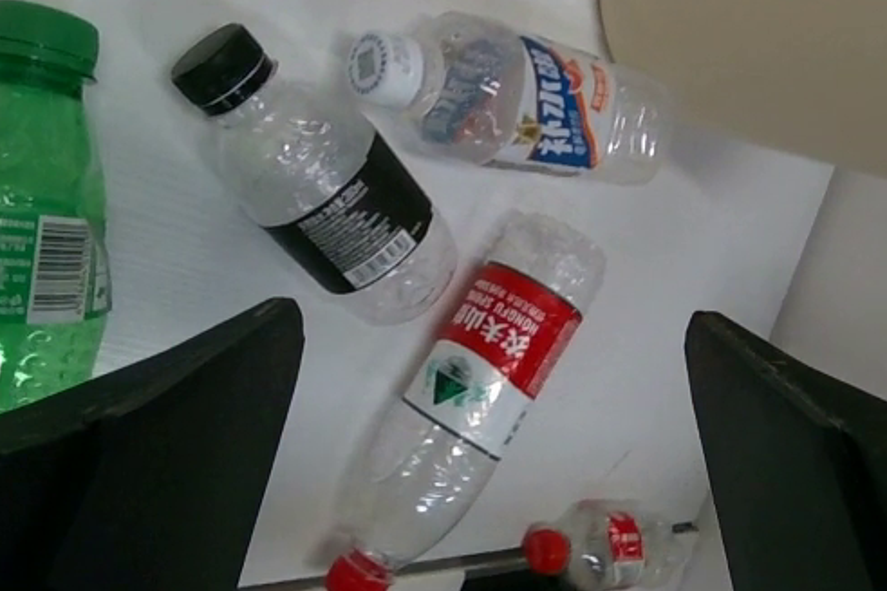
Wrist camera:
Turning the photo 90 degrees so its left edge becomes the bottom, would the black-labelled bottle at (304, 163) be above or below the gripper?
Below

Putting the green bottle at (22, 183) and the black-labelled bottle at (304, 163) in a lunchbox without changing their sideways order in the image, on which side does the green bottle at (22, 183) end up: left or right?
Left

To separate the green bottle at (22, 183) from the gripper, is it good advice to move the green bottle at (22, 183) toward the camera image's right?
No

